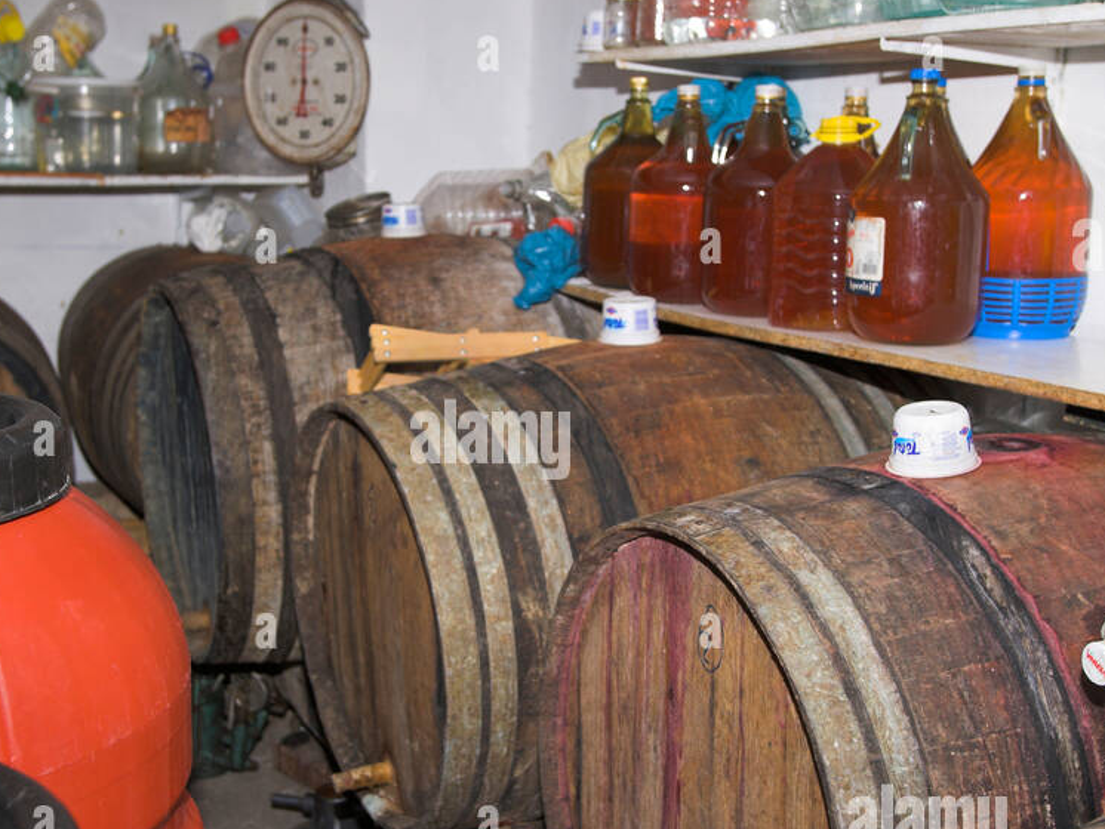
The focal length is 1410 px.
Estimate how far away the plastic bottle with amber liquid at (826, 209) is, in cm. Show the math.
Edge pixels: (833, 116), (798, 329)
Real span ≈ 37.0 cm
Span in pixels = sqrt((833 - 798)^2 + (329 - 116)^2) = 216 px
Depth = focal length * real span / span in pixels = 1410 * 37.0 / 216 = 241.5 cm
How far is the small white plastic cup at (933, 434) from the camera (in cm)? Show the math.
Edge pixels: (886, 463), (980, 462)
Real span ≈ 11.8 cm
Span in pixels = sqrt((980 - 886)^2 + (463 - 462)^2) = 94 px
Depth = focal length * real span / span in pixels = 1410 * 11.8 / 94 = 177.0 cm
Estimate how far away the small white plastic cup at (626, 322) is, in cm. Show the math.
Edge pixels: (599, 335), (660, 335)
Real span ≈ 11.2 cm
Span in pixels = 660 - 599 = 61 px
Depth = focal length * real span / span in pixels = 1410 * 11.2 / 61 = 258.9 cm
